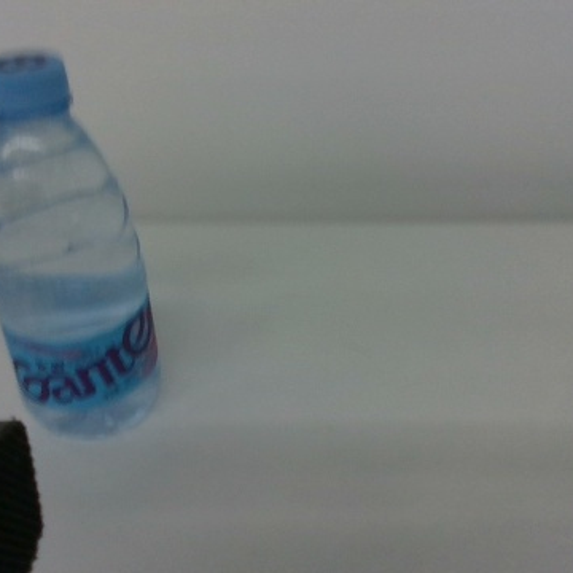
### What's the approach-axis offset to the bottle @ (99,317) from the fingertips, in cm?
Approx. 19.6 centimeters.

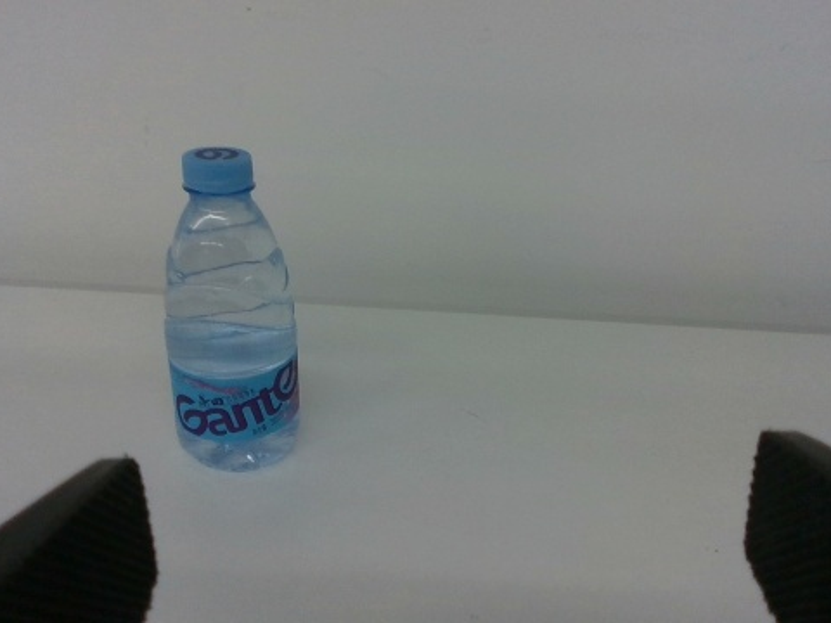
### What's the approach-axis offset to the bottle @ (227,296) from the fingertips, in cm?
Approx. 26.8 centimeters.

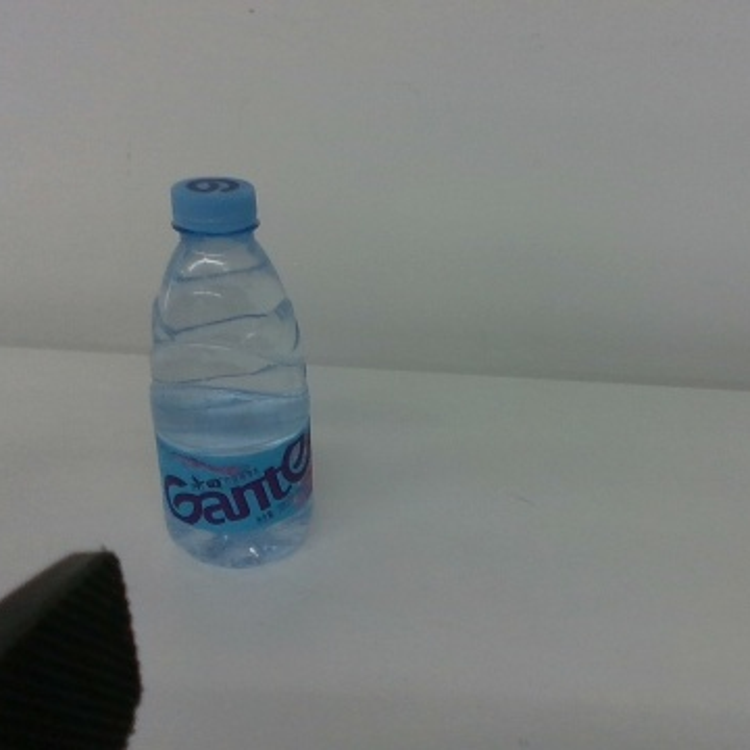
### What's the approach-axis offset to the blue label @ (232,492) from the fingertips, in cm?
Approx. 26.4 centimeters.

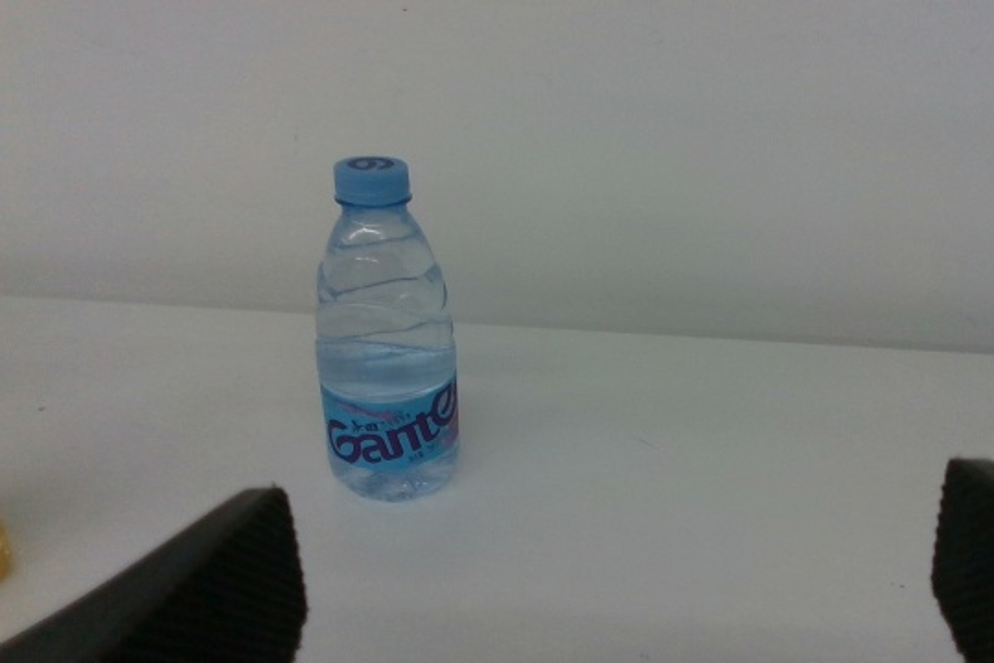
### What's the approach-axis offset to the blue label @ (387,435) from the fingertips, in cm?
Approx. 26.4 centimeters.

